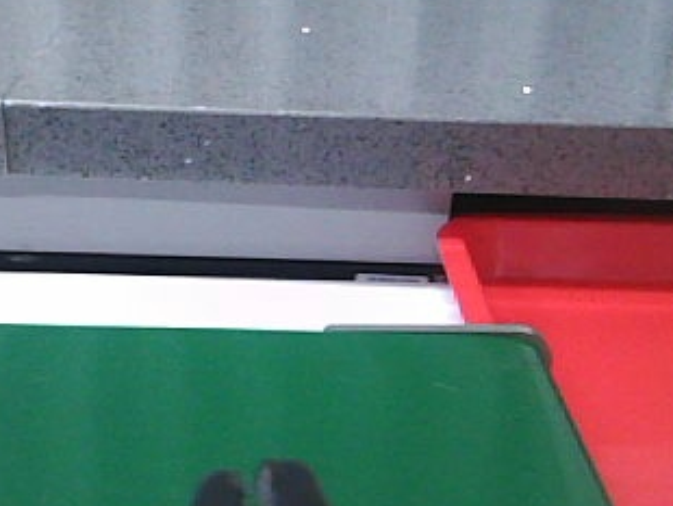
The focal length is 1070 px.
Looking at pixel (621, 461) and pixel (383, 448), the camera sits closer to pixel (383, 448).
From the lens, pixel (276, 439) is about 0.320 metres away.
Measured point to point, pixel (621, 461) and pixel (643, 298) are 0.150 metres apart.
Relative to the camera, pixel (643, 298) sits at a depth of 0.563 metres.
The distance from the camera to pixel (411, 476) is 0.308 metres.
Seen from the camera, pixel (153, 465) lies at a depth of 0.304 metres.
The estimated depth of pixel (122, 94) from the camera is 0.526 metres.
